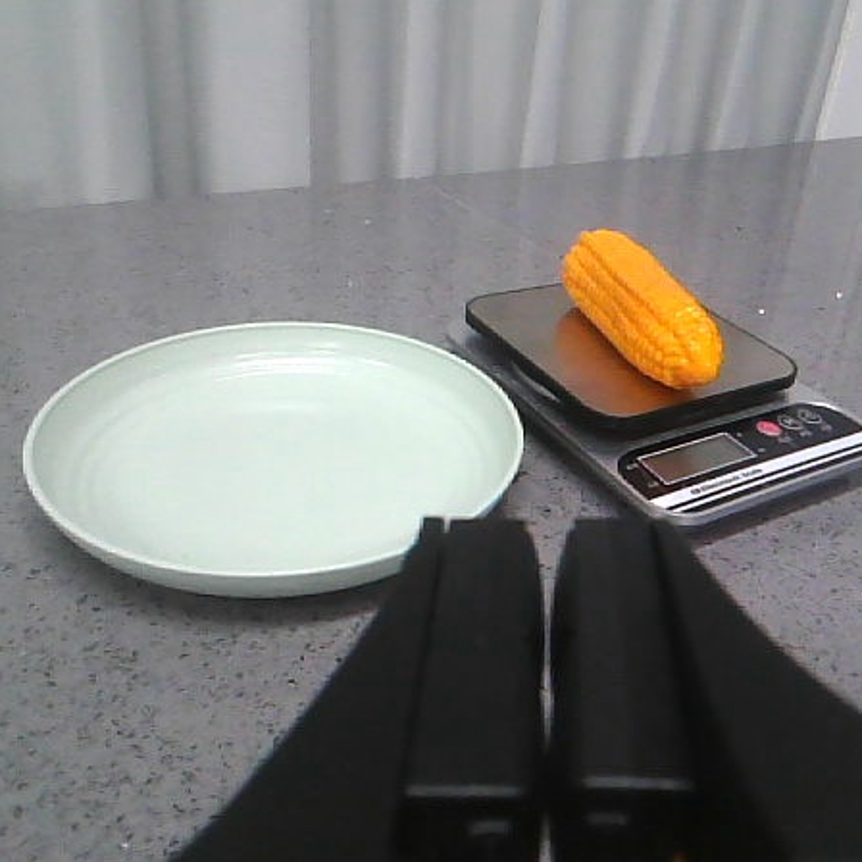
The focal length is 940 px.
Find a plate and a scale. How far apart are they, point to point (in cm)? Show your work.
Plate: pixel (253, 458), depth ≈ 41.4 cm
Scale: pixel (697, 456), depth ≈ 41.9 cm
Gap in the image plane ≈ 19.5 cm
Depth gap = 41.9 − 41.4 = 0.5 cm
Straight-line distance = √(gap in the image plane² + depth gap²) = √(19.5² + 0.5²) = 19.5 cm
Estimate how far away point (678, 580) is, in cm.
9.8
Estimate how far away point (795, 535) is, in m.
0.405
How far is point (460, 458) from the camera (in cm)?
42.4
